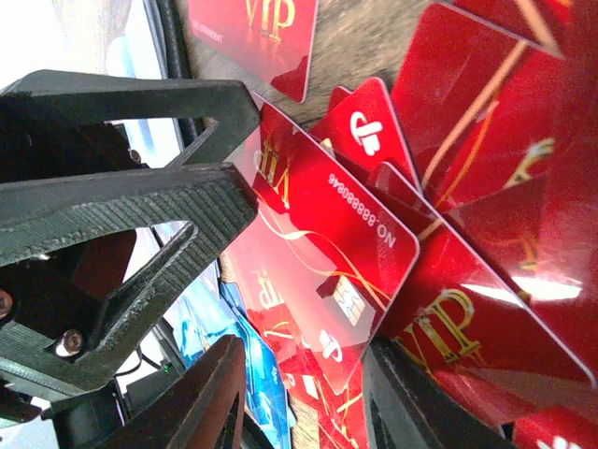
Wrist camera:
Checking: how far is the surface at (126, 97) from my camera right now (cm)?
11.4 centimeters
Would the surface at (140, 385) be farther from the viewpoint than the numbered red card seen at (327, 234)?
Yes
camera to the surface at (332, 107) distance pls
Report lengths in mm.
92 millimeters
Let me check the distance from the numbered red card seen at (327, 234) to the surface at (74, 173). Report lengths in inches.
3.9 inches
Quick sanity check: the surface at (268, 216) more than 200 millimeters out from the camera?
No
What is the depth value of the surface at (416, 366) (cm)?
7.3 centimeters
